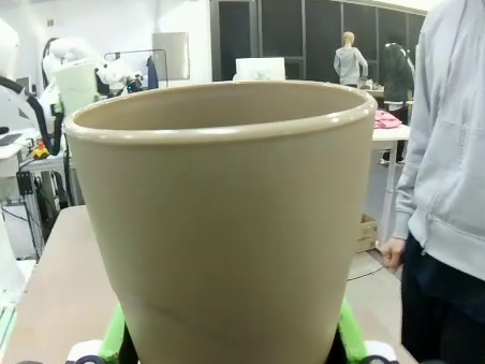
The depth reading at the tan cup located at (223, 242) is 2.6 inches.
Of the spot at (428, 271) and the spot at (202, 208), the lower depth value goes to the spot at (202, 208).
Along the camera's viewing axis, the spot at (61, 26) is 206.4 inches out.
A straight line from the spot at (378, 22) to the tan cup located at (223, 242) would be 279.1 inches long.
